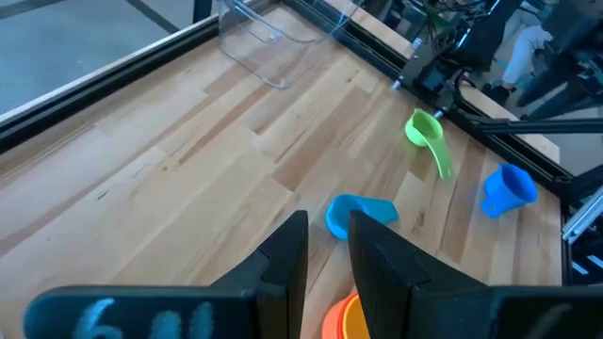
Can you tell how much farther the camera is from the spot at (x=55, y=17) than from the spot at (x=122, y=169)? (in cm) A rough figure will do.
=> 111
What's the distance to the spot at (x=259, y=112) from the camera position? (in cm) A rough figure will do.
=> 48
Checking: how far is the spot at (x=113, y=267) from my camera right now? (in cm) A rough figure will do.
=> 31
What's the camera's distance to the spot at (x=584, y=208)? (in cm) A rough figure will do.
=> 58
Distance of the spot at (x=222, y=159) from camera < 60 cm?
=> Yes
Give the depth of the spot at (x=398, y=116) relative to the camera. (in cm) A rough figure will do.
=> 59
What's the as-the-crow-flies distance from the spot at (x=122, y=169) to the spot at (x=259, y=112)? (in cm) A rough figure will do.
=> 21
